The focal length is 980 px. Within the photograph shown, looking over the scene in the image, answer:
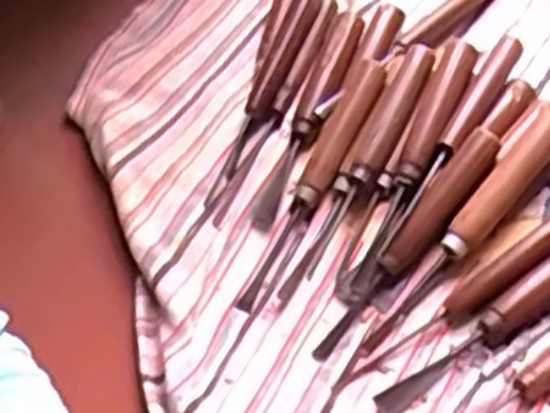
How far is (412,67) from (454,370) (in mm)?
214

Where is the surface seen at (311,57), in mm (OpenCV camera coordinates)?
(26, -107, 696)

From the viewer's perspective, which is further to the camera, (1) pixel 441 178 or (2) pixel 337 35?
(2) pixel 337 35

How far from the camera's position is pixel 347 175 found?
0.624 metres

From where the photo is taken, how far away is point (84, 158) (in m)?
0.684

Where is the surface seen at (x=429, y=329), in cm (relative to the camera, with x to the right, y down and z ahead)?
(9.2, 7.4, 58.3)

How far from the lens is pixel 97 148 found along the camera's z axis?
666 millimetres

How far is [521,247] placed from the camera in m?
0.595

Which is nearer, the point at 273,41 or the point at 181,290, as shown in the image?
the point at 181,290

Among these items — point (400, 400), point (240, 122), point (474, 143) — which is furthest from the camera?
point (240, 122)

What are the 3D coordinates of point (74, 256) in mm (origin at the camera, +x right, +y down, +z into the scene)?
(-129, 32, 647)

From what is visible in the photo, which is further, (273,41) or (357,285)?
(273,41)

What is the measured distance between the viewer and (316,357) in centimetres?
58.0

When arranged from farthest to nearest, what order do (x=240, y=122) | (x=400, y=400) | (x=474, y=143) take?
1. (x=240, y=122)
2. (x=474, y=143)
3. (x=400, y=400)

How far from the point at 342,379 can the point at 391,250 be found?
87 millimetres

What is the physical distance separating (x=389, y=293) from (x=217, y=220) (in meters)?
0.126

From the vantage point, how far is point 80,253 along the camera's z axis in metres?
0.647

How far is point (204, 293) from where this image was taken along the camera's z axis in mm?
611

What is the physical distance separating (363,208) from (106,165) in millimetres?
173

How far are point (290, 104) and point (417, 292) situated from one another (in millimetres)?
169

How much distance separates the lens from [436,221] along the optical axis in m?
0.608

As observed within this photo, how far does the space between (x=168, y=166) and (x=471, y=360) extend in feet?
0.783

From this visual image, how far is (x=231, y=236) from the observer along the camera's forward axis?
635 millimetres
